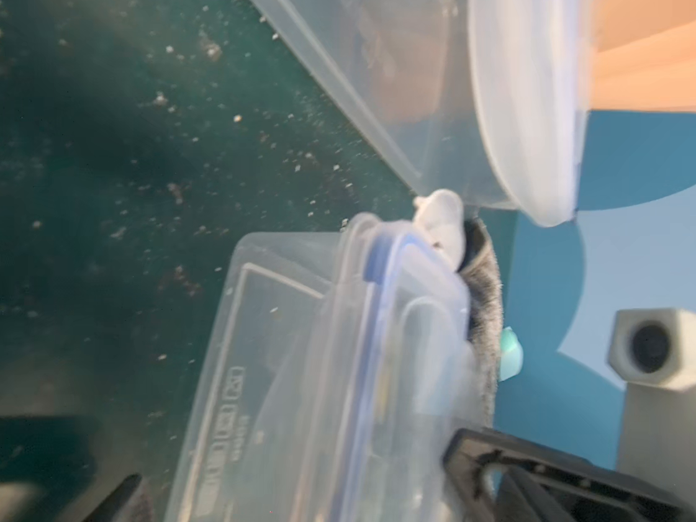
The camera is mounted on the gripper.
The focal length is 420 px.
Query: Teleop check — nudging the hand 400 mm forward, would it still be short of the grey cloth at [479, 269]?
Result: No
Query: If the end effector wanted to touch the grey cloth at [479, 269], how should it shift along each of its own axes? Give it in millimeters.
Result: Right by 123 mm; down by 79 mm; forward by 225 mm
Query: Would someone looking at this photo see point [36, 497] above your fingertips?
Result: No
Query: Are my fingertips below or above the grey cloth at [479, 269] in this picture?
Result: Below
